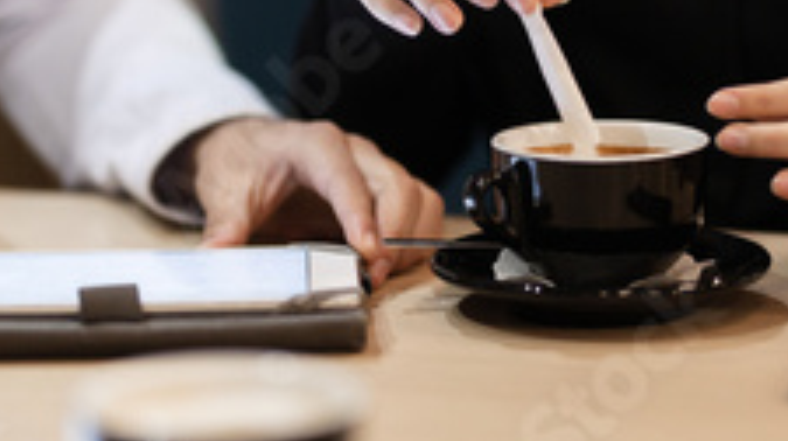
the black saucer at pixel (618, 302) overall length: 0.15 m
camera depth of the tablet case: 1.40 m
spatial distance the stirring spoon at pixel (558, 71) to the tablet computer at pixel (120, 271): 0.22 m
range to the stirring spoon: 1.49 m
